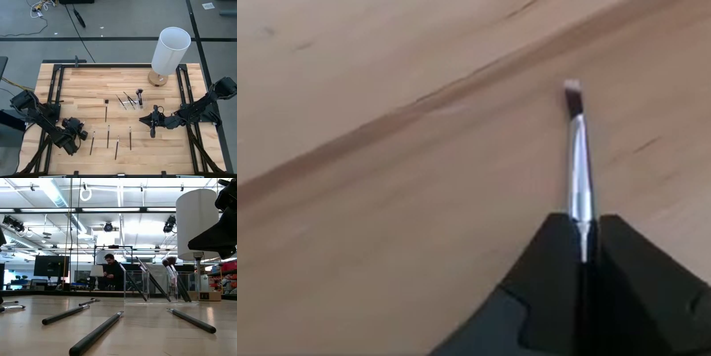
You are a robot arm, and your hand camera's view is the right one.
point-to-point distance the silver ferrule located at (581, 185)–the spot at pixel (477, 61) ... 32 mm
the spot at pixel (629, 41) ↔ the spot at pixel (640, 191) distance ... 32 mm
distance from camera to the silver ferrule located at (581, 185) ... 105 mm
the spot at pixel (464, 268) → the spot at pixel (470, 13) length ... 51 mm
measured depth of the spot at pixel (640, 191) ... 105 mm
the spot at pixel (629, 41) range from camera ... 114 mm
